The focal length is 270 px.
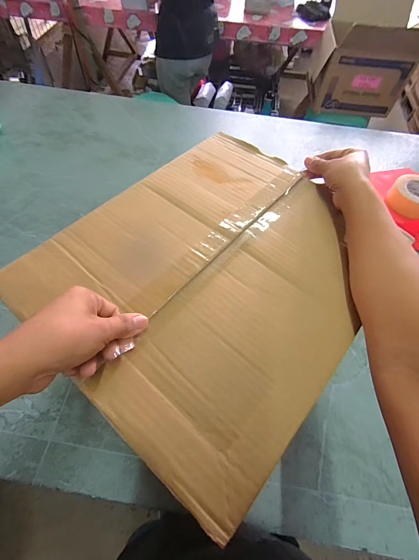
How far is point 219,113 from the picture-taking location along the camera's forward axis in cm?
110.6

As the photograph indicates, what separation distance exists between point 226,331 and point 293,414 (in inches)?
3.73

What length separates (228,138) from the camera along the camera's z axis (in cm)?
46.2

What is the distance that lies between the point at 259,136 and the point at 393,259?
3.038 ft

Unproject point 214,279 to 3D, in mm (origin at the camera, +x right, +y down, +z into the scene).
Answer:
(5, 0, 308)

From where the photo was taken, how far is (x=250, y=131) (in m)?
1.056

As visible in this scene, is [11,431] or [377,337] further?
[11,431]

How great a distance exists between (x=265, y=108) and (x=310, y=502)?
2557 millimetres

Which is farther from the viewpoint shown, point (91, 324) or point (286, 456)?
point (286, 456)

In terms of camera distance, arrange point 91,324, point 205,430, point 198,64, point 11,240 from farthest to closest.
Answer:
point 198,64, point 11,240, point 205,430, point 91,324

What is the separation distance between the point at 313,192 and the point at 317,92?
5.540ft

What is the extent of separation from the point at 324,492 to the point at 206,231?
0.483 m

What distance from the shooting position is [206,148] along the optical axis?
44.4cm

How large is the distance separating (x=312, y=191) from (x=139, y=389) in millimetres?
345

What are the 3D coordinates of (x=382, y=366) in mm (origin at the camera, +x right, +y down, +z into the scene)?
(152, 77, 244)

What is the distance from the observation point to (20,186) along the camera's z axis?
820 mm

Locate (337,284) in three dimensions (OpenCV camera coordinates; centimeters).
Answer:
(14.7, 0.6, 32.0)

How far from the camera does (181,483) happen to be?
0.682 feet

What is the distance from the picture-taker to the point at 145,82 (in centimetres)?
219.9

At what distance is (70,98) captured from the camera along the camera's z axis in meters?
1.144

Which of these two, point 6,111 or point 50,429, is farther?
point 6,111

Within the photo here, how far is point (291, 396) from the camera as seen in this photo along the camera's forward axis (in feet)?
0.819

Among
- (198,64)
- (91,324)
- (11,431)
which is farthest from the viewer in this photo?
(198,64)
